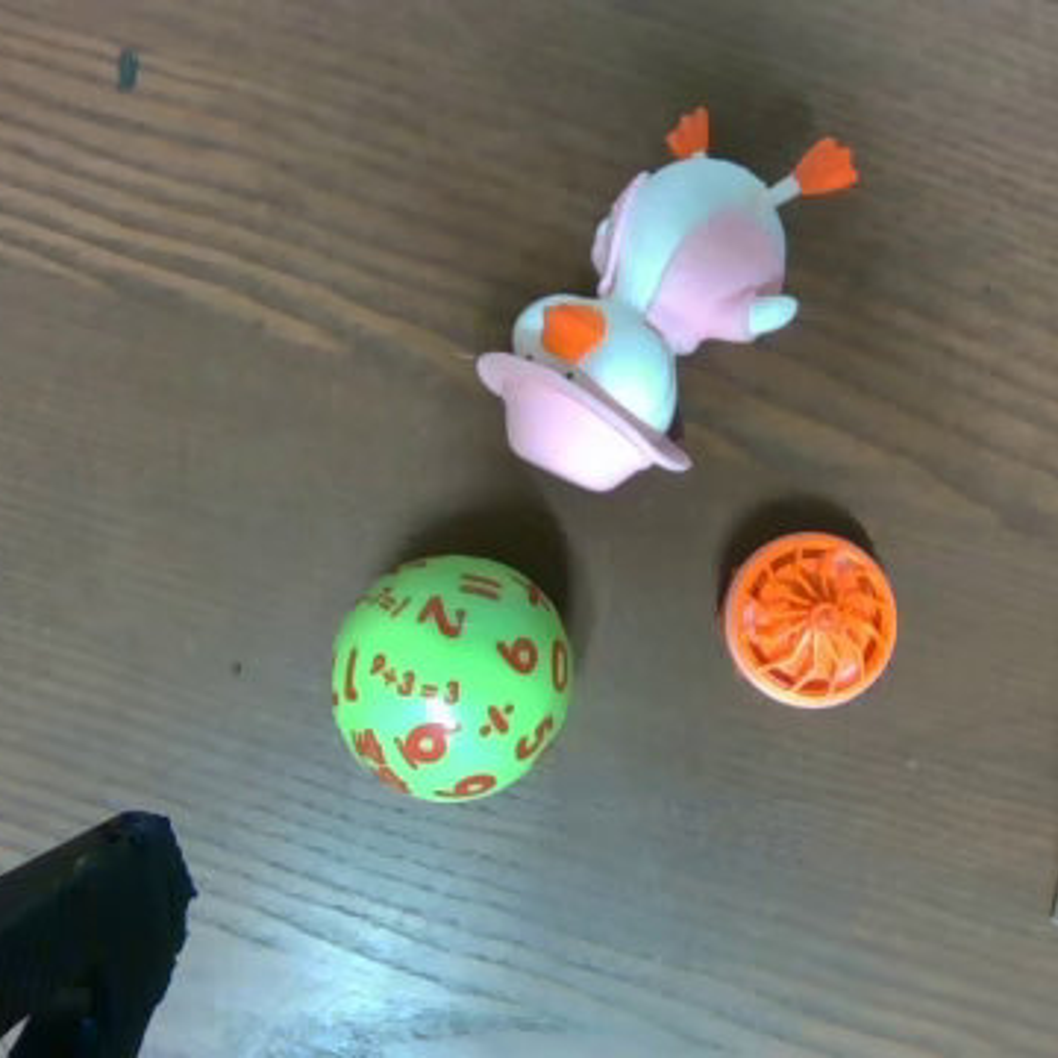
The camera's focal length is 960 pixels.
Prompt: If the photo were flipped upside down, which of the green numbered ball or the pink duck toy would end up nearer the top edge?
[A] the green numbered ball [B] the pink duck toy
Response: [A] the green numbered ball

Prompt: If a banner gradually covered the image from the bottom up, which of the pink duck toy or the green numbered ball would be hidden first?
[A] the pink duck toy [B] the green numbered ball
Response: [B] the green numbered ball

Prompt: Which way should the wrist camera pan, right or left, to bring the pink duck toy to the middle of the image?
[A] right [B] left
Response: [A] right

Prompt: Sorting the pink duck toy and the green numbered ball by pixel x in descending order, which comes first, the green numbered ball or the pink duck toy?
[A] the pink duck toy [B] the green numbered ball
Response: [A] the pink duck toy

